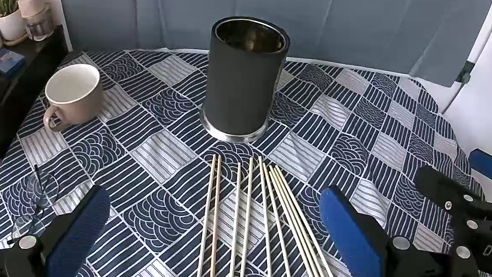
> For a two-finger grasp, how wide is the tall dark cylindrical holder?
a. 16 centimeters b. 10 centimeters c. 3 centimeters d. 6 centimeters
b
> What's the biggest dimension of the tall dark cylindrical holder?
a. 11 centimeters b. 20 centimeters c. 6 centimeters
b
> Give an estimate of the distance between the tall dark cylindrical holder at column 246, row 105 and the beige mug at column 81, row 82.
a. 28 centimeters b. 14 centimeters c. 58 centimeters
a
